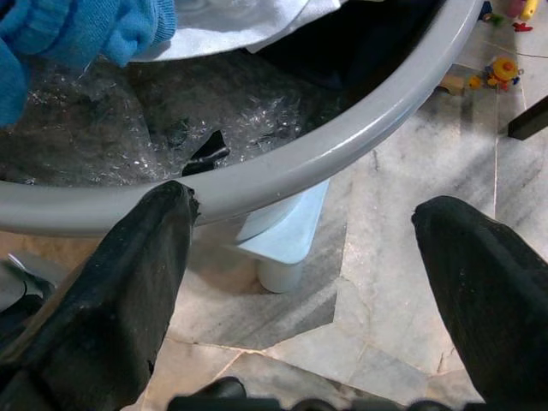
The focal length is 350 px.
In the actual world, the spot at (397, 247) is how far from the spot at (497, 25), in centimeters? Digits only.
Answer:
58.2
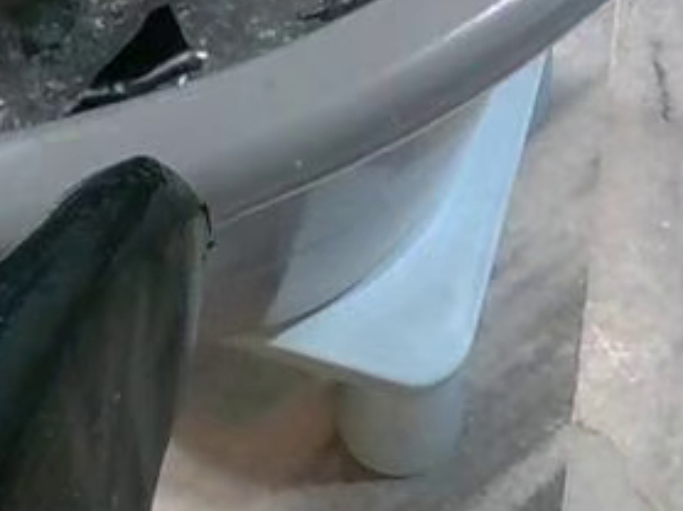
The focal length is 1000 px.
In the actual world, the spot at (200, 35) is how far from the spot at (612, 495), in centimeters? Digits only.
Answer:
51.6
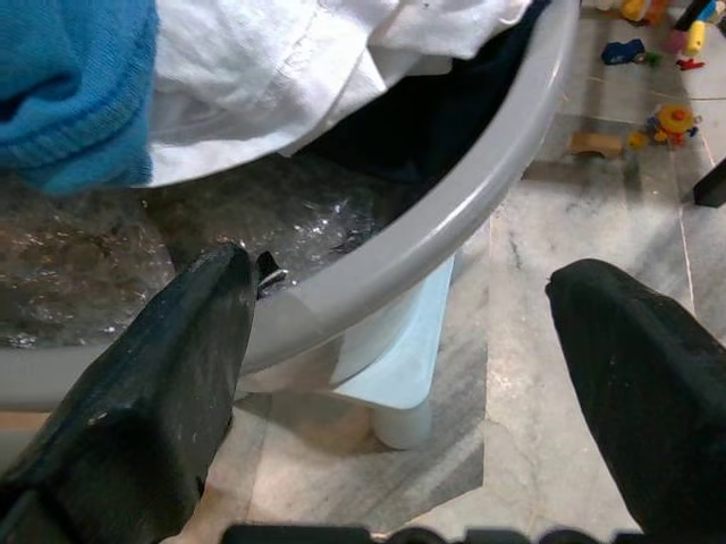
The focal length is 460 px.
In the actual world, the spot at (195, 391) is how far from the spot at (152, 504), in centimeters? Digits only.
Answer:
1.6
